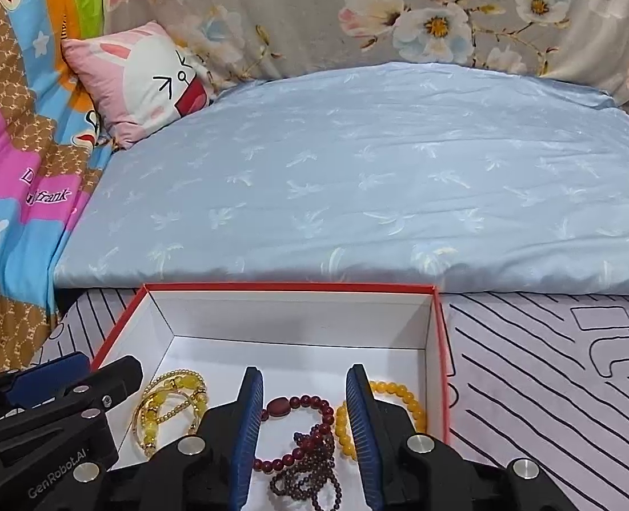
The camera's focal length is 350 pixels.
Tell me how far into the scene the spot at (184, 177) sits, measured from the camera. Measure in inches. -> About 20.0 inches.
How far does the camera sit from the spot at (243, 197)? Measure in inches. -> About 16.6 inches.
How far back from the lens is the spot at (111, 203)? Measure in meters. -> About 0.486 meters.
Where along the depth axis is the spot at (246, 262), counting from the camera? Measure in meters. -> About 0.320 meters.
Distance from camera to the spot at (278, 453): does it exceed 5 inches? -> Yep.
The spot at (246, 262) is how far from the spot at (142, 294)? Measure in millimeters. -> About 99 millimeters.
